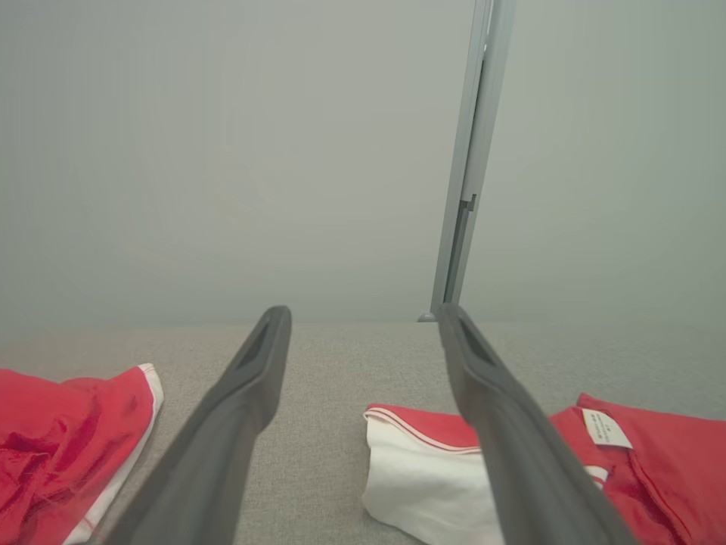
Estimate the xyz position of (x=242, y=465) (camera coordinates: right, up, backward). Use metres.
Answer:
(-0.023, -0.036, -0.068)

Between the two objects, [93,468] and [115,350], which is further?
[115,350]

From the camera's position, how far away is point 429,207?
2.359ft

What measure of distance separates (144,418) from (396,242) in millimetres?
546

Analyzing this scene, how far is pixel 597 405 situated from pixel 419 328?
0.224 metres

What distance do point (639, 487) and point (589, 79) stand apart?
2.341ft

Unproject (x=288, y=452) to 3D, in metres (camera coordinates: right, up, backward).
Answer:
(-0.054, -0.131, -0.265)

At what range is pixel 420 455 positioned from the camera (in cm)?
21.3

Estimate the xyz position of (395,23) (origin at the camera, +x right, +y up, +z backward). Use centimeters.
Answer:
(5.2, 39.6, -60.0)

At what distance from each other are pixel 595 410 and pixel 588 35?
69.3cm

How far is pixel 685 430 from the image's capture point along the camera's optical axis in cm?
24.6

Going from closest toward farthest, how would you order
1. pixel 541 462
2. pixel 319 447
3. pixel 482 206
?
pixel 541 462 < pixel 319 447 < pixel 482 206

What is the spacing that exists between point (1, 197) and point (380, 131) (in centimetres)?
61.8

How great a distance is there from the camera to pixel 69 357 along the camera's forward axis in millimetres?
380

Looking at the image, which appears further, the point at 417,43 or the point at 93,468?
the point at 417,43

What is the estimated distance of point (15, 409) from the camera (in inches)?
8.94

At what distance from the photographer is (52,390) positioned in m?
0.249

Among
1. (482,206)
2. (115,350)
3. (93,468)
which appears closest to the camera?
(93,468)

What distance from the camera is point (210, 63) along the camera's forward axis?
57.2cm

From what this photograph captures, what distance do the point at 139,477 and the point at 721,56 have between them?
111.5cm

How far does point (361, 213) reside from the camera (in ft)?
2.294

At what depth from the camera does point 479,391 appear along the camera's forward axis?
0.247ft

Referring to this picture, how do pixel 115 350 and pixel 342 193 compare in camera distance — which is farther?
pixel 342 193
